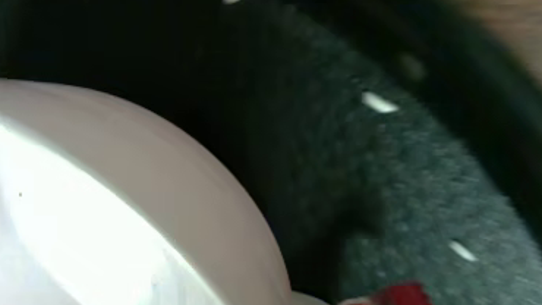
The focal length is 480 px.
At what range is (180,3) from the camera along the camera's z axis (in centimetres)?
9.7

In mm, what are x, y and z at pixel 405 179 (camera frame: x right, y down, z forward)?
(28, 6, 100)

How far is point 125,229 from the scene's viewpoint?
0.107 meters

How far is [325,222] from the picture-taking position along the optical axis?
0.352 ft

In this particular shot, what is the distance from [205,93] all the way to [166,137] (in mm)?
16

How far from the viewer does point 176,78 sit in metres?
0.103

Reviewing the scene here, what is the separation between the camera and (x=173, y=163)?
0.088 metres

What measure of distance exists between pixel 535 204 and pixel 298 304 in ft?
0.185

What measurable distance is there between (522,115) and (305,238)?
53mm

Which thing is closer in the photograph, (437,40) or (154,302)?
(437,40)

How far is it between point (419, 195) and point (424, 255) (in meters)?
0.015

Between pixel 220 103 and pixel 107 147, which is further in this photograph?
pixel 220 103

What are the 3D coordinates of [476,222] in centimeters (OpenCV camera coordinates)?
(4.4, 1.5, 9.9)

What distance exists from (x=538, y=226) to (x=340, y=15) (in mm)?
60

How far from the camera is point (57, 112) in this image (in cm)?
8.1

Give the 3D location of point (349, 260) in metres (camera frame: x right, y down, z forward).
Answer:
(0.018, 0.025, 0.109)

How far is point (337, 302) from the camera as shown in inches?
4.43

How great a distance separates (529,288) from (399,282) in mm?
28

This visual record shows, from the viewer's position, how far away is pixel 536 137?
9.4 centimetres

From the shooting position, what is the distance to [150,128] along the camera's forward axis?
0.091m

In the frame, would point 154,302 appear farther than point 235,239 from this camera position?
Yes
